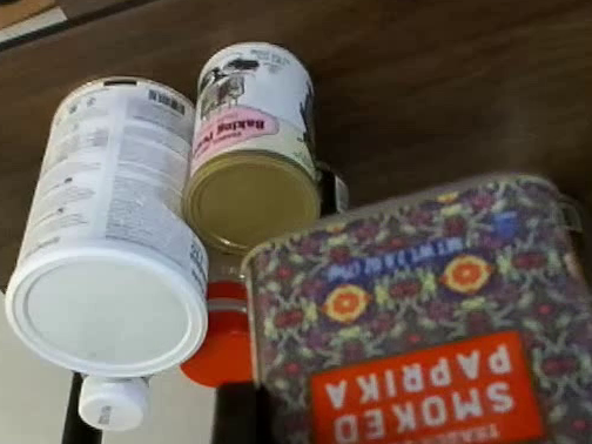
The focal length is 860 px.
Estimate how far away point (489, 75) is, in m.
0.497
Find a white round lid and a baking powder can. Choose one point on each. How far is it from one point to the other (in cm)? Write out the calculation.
White round lid: pixel (103, 301), depth ≈ 44.0 cm
Baking powder can: pixel (250, 193), depth ≈ 43.6 cm
Difference in the image plane ≈ 9.3 cm
Depth difference = 44.0 - 43.6 = 0.4 cm
Total distance = √(difference in the image plane² + depth difference²) = √(9.3² + 0.4²) = 9.3 cm
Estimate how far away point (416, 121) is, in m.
0.522
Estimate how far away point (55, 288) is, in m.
0.433
